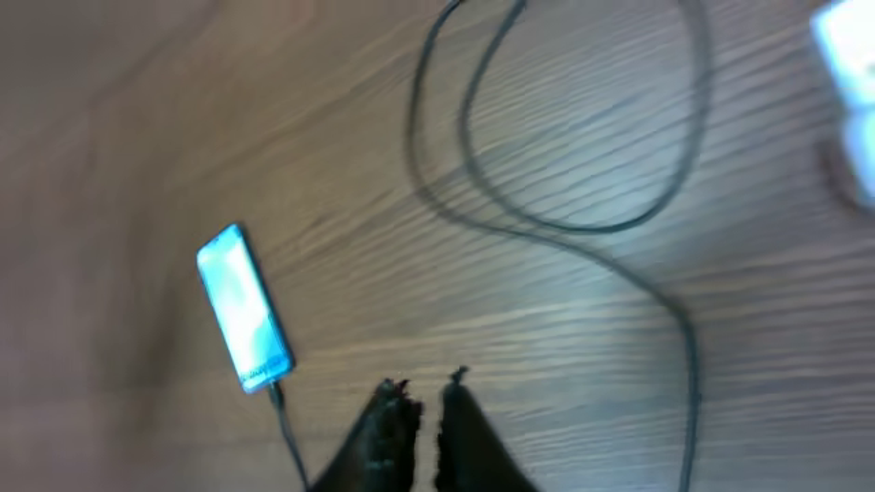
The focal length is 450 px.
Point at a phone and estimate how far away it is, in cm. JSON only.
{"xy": [245, 308], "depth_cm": 44.5}
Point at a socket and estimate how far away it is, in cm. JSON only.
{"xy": [848, 55], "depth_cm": 22.1}
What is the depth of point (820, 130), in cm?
24.6
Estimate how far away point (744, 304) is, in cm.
26.5
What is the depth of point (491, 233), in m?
0.336
